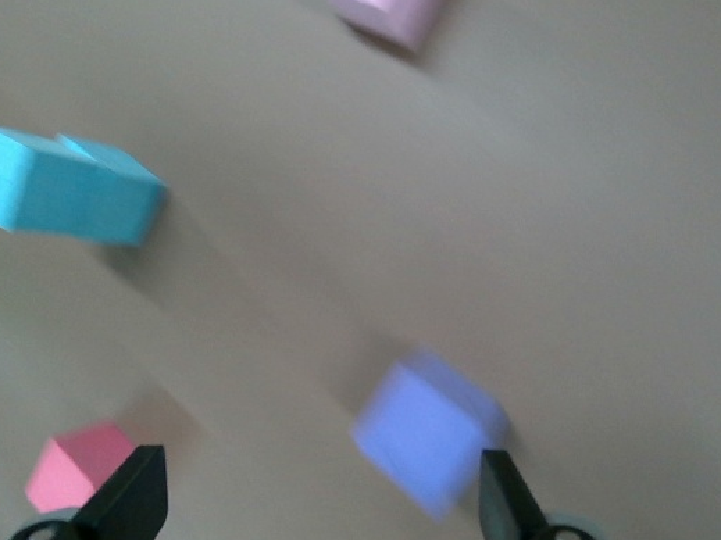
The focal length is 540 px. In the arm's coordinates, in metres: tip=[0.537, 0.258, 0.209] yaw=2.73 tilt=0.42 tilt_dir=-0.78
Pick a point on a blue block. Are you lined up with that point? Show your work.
Blue block: at (425, 426)
Spot straight below the gripper: (467, 361)
Offset right in the picture ≈ -0.013 m
Offset up in the picture ≈ -0.030 m
Picture right, in the arm's axes = (cos(yaw), sin(yaw)) = (cos(2.73), sin(2.73)) = (-0.916, 0.400)
Picture up, in the arm's axes = (-sin(yaw), cos(yaw)) = (-0.400, -0.916)
Move = offset right × picture right + offset up × picture up = -0.013 × (-0.916, 0.400) + (-0.030) × (-0.400, -0.916) = (0.024, 0.022) m
Goal = tip + move = (0.537, 0.258) + (0.024, 0.022) = (0.561, 0.280) m
Distance to move = √(0.024² + 0.022²) = 0.033 m
Lined up (within 0.02 m)? 0.033 ≥ 0.02, so no
